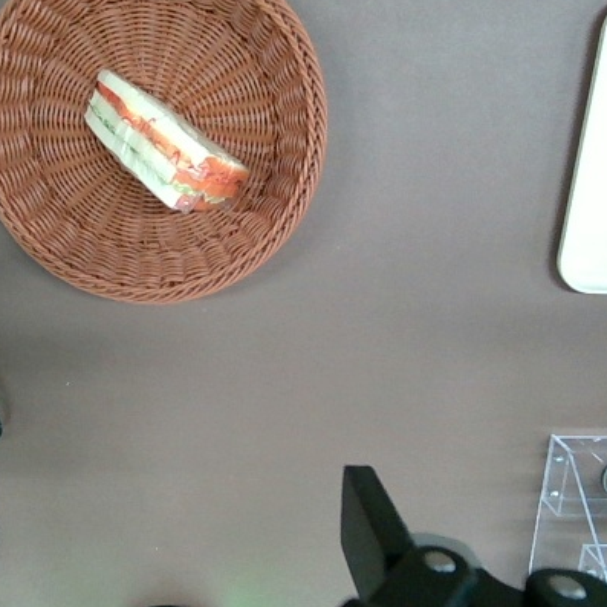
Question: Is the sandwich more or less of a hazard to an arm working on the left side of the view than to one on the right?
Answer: More.

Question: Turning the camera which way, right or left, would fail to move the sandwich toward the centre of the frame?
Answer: Right.

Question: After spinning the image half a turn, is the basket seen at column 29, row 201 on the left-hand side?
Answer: No.

